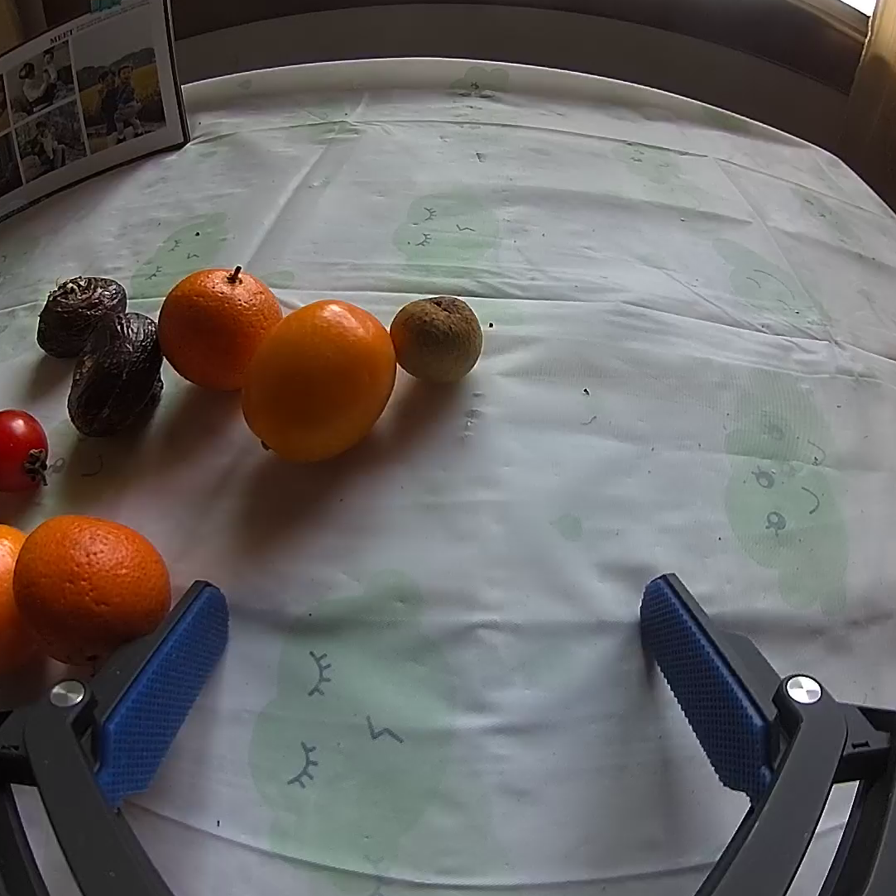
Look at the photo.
Looking at the mandarin near (320, 380), how wide is it?
A) 0.6 cm
B) 3.5 cm
C) 1.1 cm
D) 1.9 cm
B
what is distance of the mandarin near (320, 380) to the camera
A) 21.4 cm
B) 11.9 cm
B
